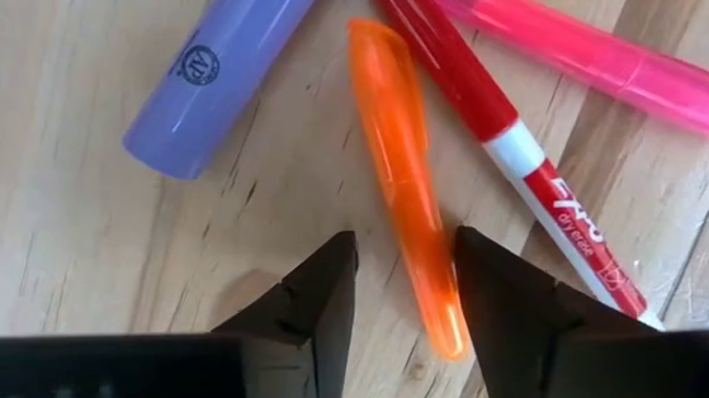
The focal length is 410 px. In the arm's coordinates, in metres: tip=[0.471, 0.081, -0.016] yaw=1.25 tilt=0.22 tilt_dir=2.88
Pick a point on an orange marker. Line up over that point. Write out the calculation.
Orange marker: pixel (403, 175)
Going straight down, the gripper lands at: (408, 244)
Error right in the image ≈ -0.003 m
Error up in the image ≈ 0.021 m
Image right, in the arm's axes = (cos(yaw), sin(yaw)) = (cos(1.25), sin(1.25)) = (0.315, 0.949)
Image up, in the arm's axes = (-sin(yaw), cos(yaw)) = (-0.949, 0.315)
Move = error right · image right + error up · image up = -0.003 · (0.315, 0.949) + 0.021 · (-0.949, 0.315) = (-0.021, 0.004) m
Goal = tip + move = (0.471, 0.081) + (-0.021, 0.004) = (0.450, 0.085) m
Distance to move = √((-0.021)² + 0.004²) = 0.021 m
Lined up before the move (within 0.02 m)? 0.021 ≥ 0.02, so no
